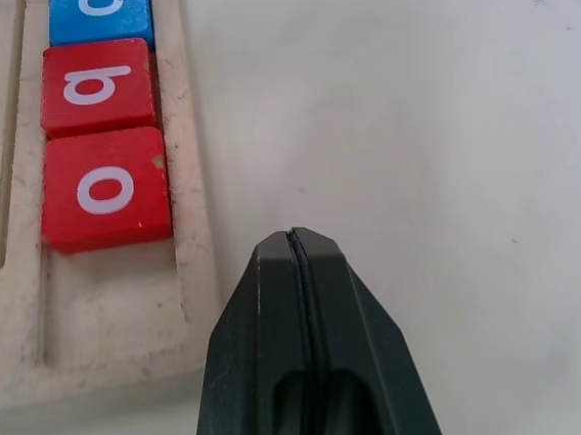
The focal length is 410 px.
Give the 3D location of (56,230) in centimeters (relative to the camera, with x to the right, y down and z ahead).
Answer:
(-5.4, 0.3, 9.1)

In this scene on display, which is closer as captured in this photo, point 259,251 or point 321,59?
point 259,251

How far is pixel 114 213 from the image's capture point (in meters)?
0.093

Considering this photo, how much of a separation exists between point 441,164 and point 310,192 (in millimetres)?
45

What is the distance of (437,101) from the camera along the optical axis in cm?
13.9

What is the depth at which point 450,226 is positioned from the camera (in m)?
0.121

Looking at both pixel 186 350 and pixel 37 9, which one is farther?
pixel 37 9

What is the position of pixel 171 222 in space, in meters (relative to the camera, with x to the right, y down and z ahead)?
(-0.029, 0.001, 0.096)

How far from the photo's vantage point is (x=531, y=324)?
11.1cm

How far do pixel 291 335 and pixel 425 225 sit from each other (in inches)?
2.85

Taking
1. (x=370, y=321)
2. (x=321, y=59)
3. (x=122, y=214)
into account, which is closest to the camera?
(x=370, y=321)

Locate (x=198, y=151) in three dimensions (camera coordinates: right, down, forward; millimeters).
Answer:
(-25, -18, 110)

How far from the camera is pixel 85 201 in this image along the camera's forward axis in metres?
0.094

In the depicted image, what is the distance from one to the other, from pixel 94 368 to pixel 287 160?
0.241 feet

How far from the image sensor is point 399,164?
5.01 inches

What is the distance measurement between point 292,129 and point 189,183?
0.039 meters

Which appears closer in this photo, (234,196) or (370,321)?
(370,321)

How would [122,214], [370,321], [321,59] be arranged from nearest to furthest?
[370,321] → [122,214] → [321,59]

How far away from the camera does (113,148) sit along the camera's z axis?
10.0 centimetres

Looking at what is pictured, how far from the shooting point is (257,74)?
0.430 feet

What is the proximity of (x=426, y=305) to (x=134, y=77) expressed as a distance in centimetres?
10.2

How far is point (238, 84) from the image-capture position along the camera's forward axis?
0.128m

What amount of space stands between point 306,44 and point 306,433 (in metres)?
0.122
